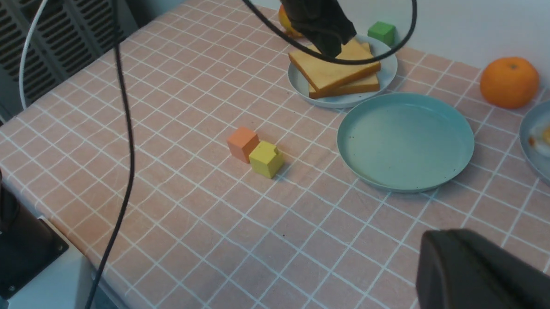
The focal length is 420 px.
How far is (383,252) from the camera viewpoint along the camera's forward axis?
20.03 inches

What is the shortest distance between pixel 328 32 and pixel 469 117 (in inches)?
11.13

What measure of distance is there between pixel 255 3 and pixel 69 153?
51.3cm

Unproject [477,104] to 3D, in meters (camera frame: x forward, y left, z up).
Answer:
(0.640, -0.307, 0.076)

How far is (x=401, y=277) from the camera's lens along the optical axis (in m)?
0.484

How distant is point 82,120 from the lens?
79.1 centimetres

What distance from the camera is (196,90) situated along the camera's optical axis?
0.792 meters

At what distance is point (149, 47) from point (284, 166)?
480 millimetres

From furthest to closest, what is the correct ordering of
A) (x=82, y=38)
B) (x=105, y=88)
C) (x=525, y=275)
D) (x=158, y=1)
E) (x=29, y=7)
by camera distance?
(x=158, y=1)
(x=82, y=38)
(x=29, y=7)
(x=105, y=88)
(x=525, y=275)

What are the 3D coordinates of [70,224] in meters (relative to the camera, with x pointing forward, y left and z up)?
(0.628, 0.301, -0.103)

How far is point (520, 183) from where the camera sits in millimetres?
538

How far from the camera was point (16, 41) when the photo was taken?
0.963 m

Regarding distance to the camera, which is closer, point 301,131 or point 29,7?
point 301,131

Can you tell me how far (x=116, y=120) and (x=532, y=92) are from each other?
26.63 inches

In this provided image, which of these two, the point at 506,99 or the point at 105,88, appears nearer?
the point at 506,99

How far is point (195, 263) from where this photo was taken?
546 millimetres

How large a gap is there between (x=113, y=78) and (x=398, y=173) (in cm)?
60.6

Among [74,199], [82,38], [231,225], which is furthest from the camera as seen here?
[82,38]

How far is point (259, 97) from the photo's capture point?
2.451 ft

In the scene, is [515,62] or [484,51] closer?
[515,62]

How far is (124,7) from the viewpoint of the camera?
1190 millimetres

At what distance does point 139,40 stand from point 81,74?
0.146 m

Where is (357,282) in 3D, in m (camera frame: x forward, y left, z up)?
(0.489, -0.096, -0.149)
